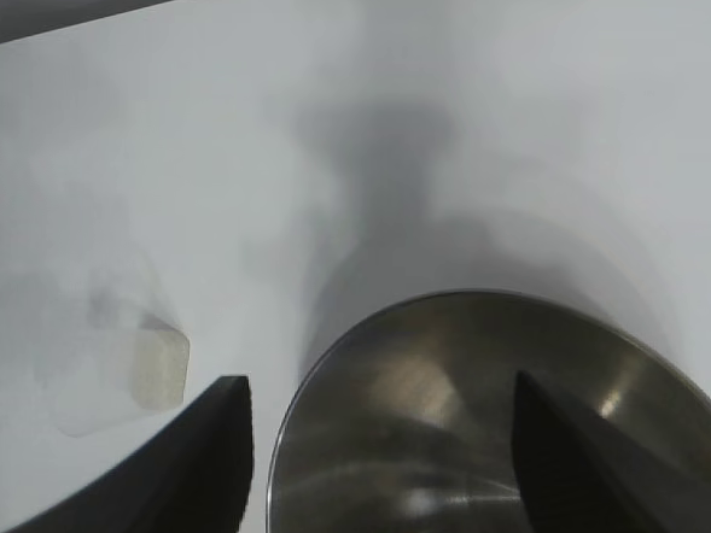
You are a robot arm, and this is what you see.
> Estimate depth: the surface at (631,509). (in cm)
approx. 7.3 cm
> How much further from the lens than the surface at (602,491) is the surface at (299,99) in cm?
approx. 31.5 cm
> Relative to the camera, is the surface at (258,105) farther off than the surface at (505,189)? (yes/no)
yes
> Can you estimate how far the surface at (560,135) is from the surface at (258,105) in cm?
approx. 19.8 cm
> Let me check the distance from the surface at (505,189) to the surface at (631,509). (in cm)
approx. 26.7 cm
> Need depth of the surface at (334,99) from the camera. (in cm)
approx. 38.3 cm
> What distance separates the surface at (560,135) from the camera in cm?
approx. 31.6 cm
